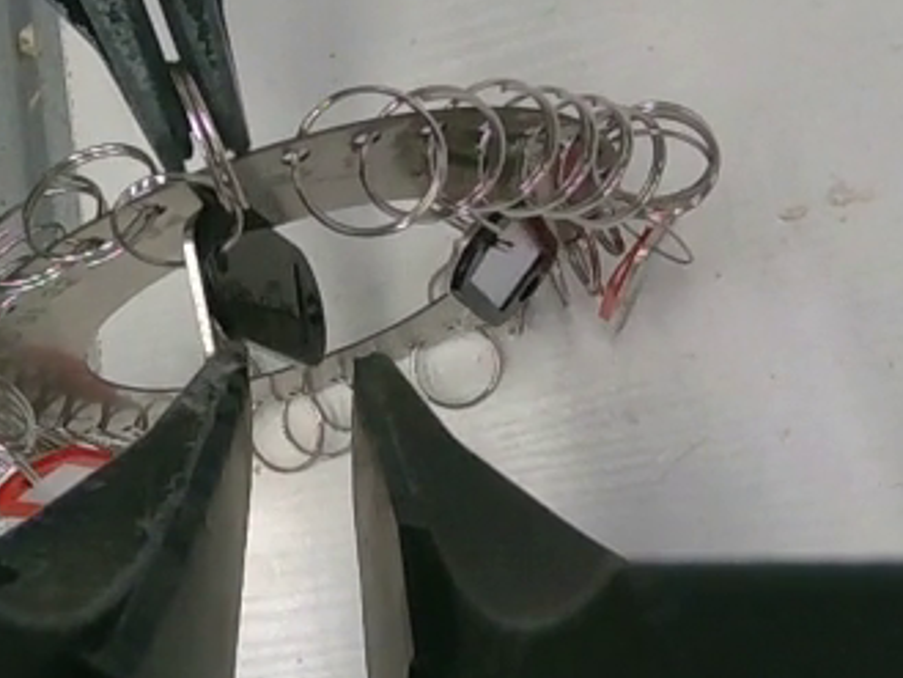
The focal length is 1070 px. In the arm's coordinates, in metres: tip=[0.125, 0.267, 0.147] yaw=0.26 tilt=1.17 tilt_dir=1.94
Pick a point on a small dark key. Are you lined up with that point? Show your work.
Small dark key: at (262, 289)
Where the gripper would land if lowered straight down: (432, 454)
Offset right in the picture: about -0.010 m
Offset up in the picture: about 0.016 m
Picture right, in the arm's axes = (cos(yaw), sin(yaw)) = (cos(0.26), sin(0.26)) = (0.966, 0.257)
Picture up, in the arm's axes = (-sin(yaw), cos(yaw)) = (-0.257, 0.966)
Move = offset right * picture right + offset up * picture up = -0.010 * (0.966, 0.257) + 0.016 * (-0.257, 0.966) = (-0.014, 0.013) m
New position = tip + move = (0.125, 0.267) + (-0.014, 0.013) = (0.111, 0.280) m
Length of the move = sqrt((-0.014)^2 + 0.013^2) = 0.019 m
Lined up (within 0.02 m)? 0.019 < 0.02, so yes
